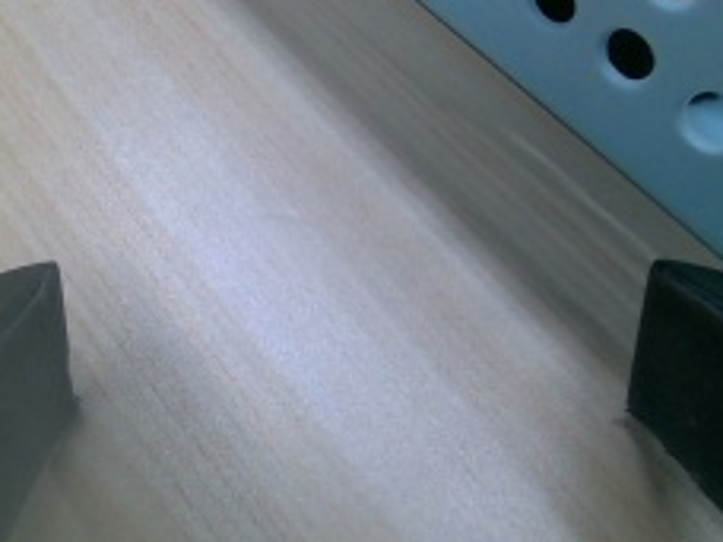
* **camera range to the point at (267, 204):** 12 centimetres
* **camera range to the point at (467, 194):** 12 centimetres
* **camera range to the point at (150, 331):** 10 centimetres
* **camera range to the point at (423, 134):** 13 centimetres
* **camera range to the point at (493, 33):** 13 centimetres
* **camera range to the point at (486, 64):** 13 centimetres
